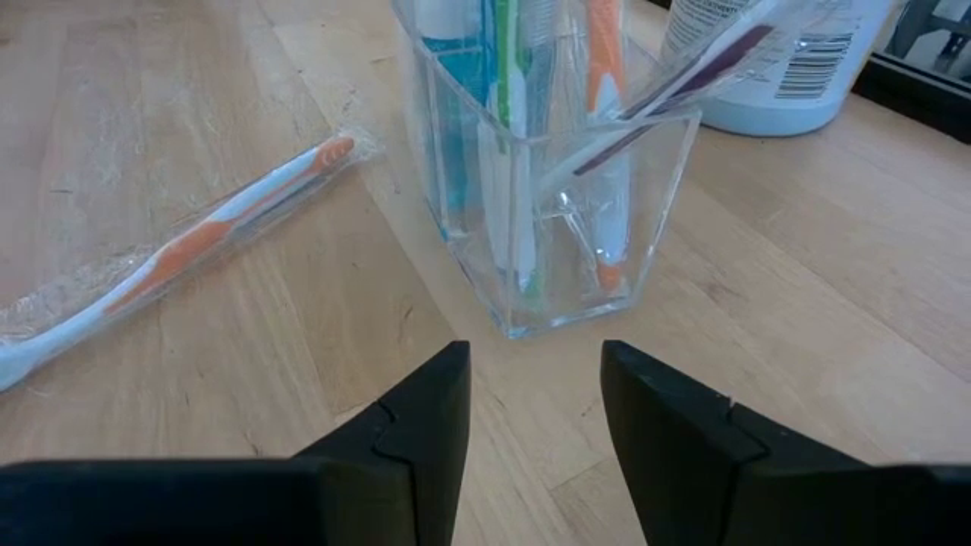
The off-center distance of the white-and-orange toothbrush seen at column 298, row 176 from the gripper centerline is 9.9 cm to the left.
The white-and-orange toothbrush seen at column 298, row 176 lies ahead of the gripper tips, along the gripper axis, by 13.3 cm.
